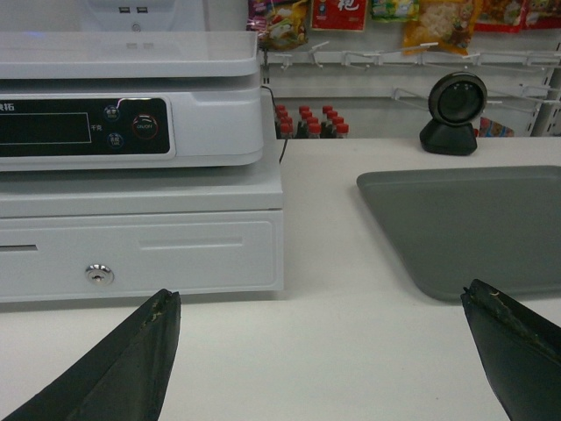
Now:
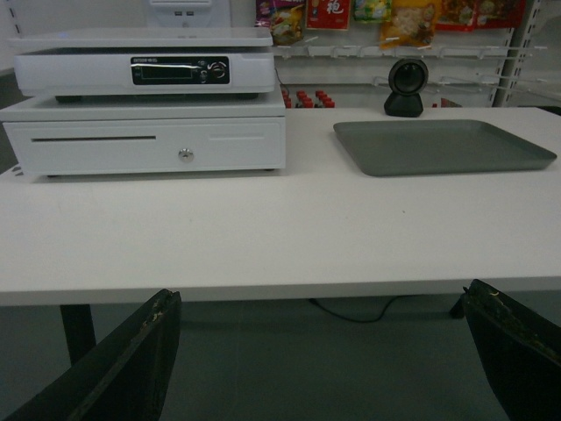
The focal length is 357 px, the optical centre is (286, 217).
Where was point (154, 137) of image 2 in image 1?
[34, 246]
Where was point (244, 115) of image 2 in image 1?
[204, 207]
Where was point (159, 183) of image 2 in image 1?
[53, 323]
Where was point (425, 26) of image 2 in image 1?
[462, 27]
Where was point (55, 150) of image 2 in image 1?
out of view
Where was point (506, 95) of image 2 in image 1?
[553, 110]
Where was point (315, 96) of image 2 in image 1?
[322, 113]
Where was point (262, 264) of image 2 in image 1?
out of view
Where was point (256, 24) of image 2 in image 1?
[248, 24]
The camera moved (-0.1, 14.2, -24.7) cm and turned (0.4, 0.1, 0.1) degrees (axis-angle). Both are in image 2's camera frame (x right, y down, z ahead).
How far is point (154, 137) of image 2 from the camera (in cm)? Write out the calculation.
Same point in image 1: (34, 246)
Lens distortion: small
Without the rotation = (34, 246) rotated by (-0.4, -0.1, -0.1) degrees = (33, 249)
Parallax in x = 33 - 154 = -121 px
Pixels from centre = 33 - 286 = -253 px
Depth = (focal length * move right - pixels from centre * move ahead) / parallax = (357 * (-0.1) - (-253) * (-24.7)) / (-121) = (-35.7 - 6249.1) / (-121) = -6284.8 / (-121) = 51.9 cm
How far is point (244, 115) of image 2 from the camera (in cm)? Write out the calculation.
Same point in image 1: (204, 207)
Lens distortion: small
Without the rotation = (204, 207) rotated by (-0.4, -0.1, -0.1) degrees = (203, 210)
Parallax in y = 210 - 115 = 95 px
Pixels from centre = 210 - 217 = -7 px
Depth = (focal length * move down - pixels from centre * move ahead) / parallax = (357 * 14.2 - (-7) * (-24.7)) / 95 = (5069.4 - 172.9) / 95 = 4896.5 / 95 = 51.5 cm
